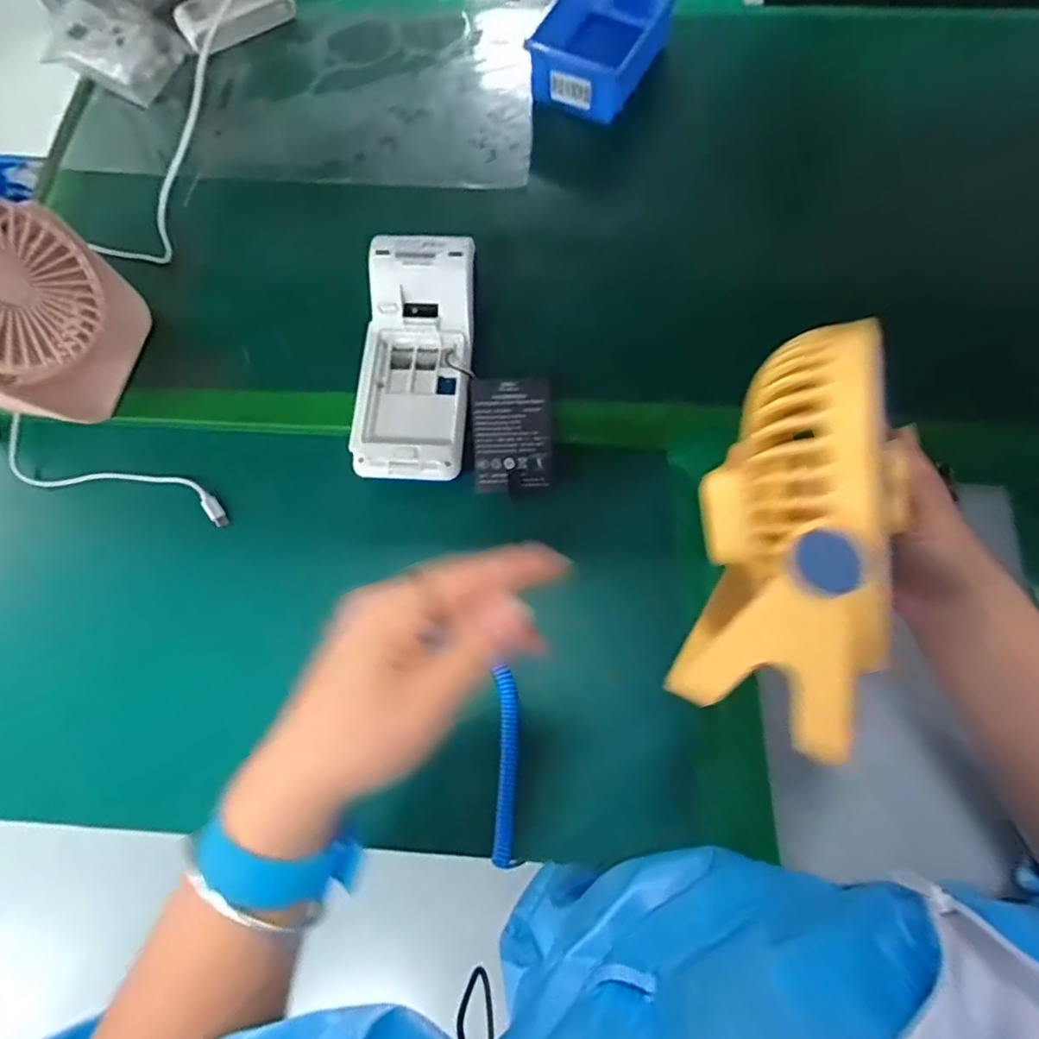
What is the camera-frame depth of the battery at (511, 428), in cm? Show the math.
Opposite edges: (512, 378), (512, 493)
Actual span parallel to the image plane ≈ 8.6 cm
Span in the image = 493 − 378 = 115 px
Focal length ≈ 600 px
Depth = focal length × actual span ÷ span in the image = 600 × 8.6 ÷ 115 = 44.9 cm
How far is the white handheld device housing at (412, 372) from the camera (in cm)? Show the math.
Opposite edges: (425, 234), (403, 479)
Actual span parallel to the image plane ≈ 18.3 cm
Span in the image = √((425 − 403)² + (479 − 234)²) = 246 px
Depth = focal length × actual span ÷ span in the image = 600 × 18.3 ÷ 246 = 44.6 cm
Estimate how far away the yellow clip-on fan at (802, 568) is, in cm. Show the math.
Opposite edges: (874, 318), (799, 752)
Actual span parallel to the image plane ≈ 17.6 cm
Span in the image = √((874 − 799)² + (752 − 318)²) = 440 px
Depth = focal length × actual span ÷ span in the image = 600 × 17.6 ÷ 440 = 24.0 cm
